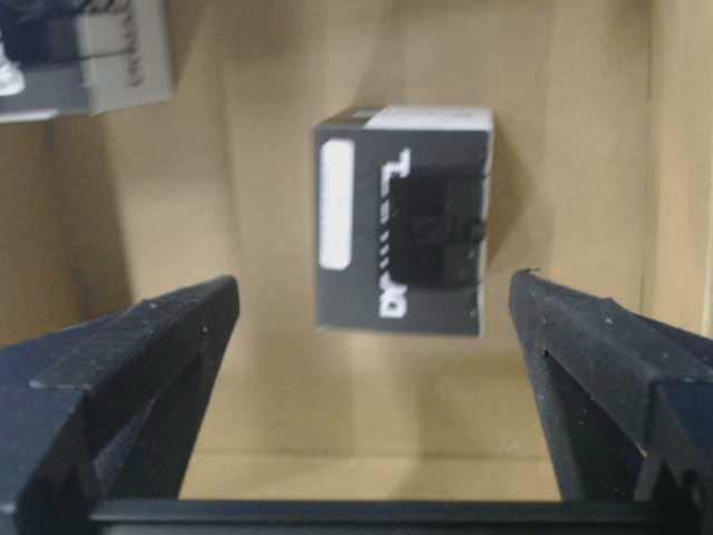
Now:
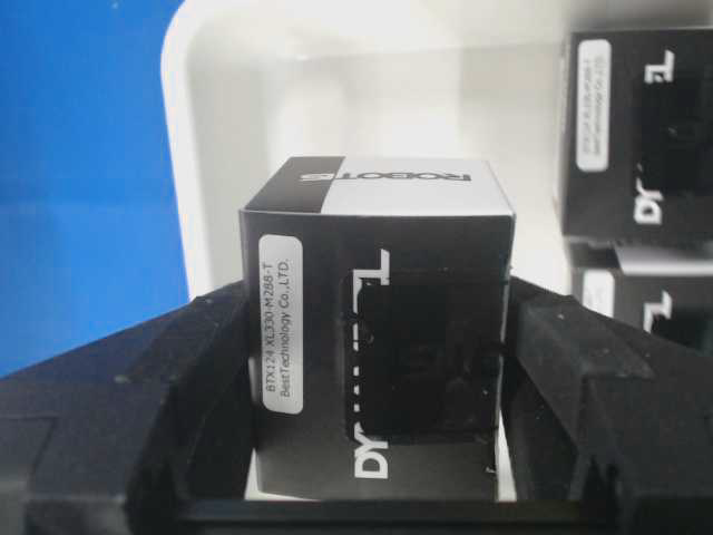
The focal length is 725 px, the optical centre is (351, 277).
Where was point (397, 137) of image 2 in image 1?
out of view
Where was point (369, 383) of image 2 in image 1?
moved
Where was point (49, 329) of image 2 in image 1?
out of view
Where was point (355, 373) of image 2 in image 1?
moved
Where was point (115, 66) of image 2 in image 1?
out of view
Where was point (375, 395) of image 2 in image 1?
moved
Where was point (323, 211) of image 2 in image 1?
moved
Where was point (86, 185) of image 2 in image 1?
out of view
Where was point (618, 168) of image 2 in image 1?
out of view
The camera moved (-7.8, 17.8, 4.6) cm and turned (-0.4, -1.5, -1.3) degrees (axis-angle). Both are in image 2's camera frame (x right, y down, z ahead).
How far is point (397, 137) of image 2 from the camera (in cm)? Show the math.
Match in image 1: out of view, so can't triangulate
Estimated depth ≈ 26.7 cm
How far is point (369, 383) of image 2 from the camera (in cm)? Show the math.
Match in image 1: it moved, so can't triangulate
Estimated depth ≈ 13.0 cm
